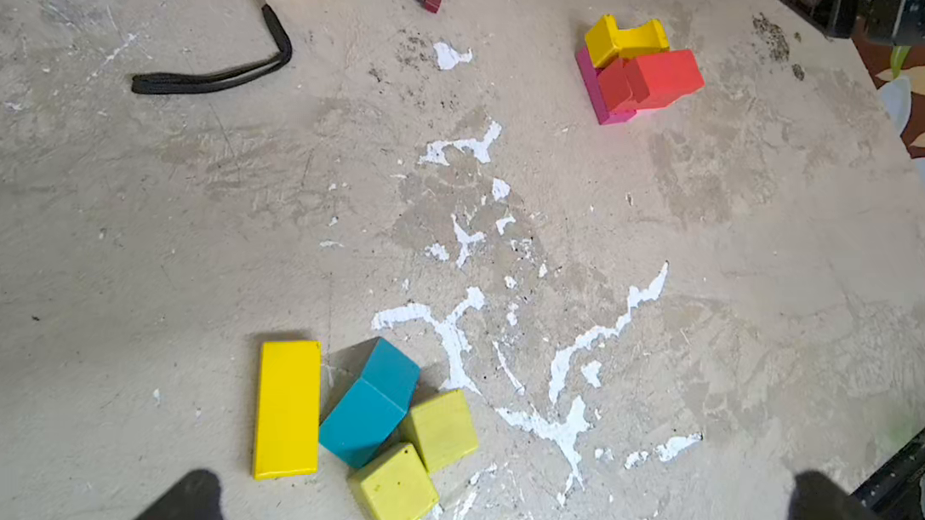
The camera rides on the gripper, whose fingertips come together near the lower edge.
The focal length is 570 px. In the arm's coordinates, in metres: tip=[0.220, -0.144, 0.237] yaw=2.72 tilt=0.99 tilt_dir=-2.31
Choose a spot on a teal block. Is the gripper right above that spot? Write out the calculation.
Teal block: at (368, 410)
Going straight down, the gripper lands at: (291, 495)
Error right in the picture ≈ 0.029 m
Error up in the picture ≈ 0.036 m
Picture right, in the arm's axes = (cos(yaw), sin(yaw)) = (cos(2.72), sin(2.72)) = (-0.912, 0.409)
Picture up, in the arm's axes = (-sin(yaw), cos(yaw)) = (-0.409, -0.912)
Move = error right × picture right + error up × picture up = 0.029 × (-0.912, 0.409) + 0.036 × (-0.409, -0.912) = (-0.041, -0.021) m
Goal = tip + move = (0.220, -0.144) + (-0.041, -0.021) = (0.179, -0.165) m
Distance to move = √((-0.041)² + (-0.021)²) = 0.046 m
Lined up (within 0.02 m)? 0.046 ≥ 0.02, so no
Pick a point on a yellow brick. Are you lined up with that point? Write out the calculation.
Yellow brick: at (289, 368)
Going straight down, the gripper lands at: (291, 495)
Error right in the picture ≈ -0.012 m
Error up in the picture ≈ 0.053 m
Picture right, in the arm's axes = (cos(yaw), sin(yaw)) = (cos(2.72), sin(2.72)) = (-0.912, 0.409)
Picture up, in the arm's axes = (-sin(yaw), cos(yaw)) = (-0.409, -0.912)
Move = error right × picture right + error up × picture up = -0.012 × (-0.912, 0.409) + 0.053 × (-0.409, -0.912) = (-0.011, -0.053) m
Goal = tip + move = (0.220, -0.144) + (-0.011, -0.053) = (0.209, -0.197) m
Distance to move = √((-0.011)² + (-0.053)²) = 0.054 m
Lined up (within 0.02 m)? 0.054 ≥ 0.02, so no
